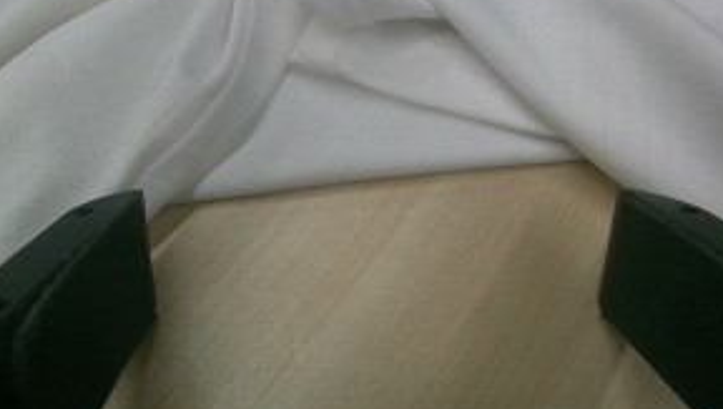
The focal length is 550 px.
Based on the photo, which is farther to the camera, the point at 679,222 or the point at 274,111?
the point at 274,111

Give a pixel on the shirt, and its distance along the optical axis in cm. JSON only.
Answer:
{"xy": [445, 33], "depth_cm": 11.5}

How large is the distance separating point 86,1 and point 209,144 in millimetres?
42

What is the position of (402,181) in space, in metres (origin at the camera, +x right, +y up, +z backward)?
(0.008, 0.005, -0.113)

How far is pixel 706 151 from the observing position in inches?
3.82

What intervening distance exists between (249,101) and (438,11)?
4.3 centimetres

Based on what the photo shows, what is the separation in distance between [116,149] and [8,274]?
38 mm

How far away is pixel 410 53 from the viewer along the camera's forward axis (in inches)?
4.72

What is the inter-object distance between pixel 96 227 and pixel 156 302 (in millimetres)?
31

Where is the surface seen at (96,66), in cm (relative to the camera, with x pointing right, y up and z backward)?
(-5.0, 2.6, -9.9)

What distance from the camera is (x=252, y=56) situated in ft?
0.379

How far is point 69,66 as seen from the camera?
98 mm

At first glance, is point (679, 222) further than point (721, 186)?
No

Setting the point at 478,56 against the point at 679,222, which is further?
the point at 478,56

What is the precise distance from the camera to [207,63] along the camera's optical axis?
0.108 m

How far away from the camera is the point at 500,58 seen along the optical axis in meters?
0.104

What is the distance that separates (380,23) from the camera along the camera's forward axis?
0.121 m

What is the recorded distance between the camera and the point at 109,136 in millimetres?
97
